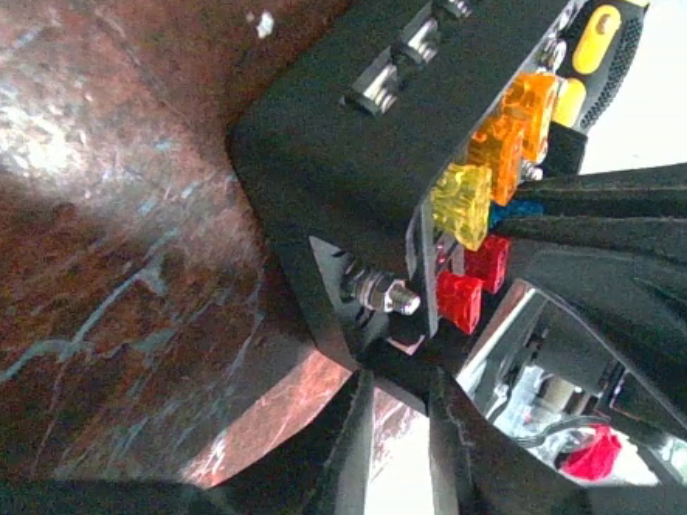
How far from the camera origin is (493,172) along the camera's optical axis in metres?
0.111

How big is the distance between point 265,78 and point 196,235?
0.087 feet

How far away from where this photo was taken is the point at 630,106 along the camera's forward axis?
0.433 meters

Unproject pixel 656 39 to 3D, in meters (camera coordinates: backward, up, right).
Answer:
(-0.400, 0.147, 0.211)

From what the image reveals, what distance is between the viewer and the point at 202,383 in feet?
0.387

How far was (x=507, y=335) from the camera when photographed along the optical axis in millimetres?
382

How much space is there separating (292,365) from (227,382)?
0.024m

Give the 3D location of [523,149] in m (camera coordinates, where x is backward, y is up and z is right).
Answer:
(-0.117, 0.021, 0.035)

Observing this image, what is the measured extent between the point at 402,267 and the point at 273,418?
0.077 m

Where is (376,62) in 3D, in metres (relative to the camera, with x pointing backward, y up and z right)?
(-0.095, 0.030, 0.005)

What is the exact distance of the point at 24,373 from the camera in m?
0.082

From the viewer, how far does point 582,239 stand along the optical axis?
0.119m

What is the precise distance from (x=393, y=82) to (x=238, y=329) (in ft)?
0.182

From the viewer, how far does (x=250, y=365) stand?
0.427ft

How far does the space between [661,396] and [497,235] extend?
0.053 metres

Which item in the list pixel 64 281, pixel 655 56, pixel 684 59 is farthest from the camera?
pixel 684 59

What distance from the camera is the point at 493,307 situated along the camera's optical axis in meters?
0.161

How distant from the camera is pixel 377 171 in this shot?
85 millimetres

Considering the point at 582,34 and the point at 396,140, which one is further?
the point at 582,34

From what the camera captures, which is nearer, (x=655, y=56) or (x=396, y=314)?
(x=396, y=314)

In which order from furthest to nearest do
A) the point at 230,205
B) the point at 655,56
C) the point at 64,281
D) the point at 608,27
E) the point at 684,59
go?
the point at 684,59 → the point at 655,56 → the point at 608,27 → the point at 230,205 → the point at 64,281

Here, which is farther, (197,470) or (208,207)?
(197,470)

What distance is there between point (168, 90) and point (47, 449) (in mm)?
54
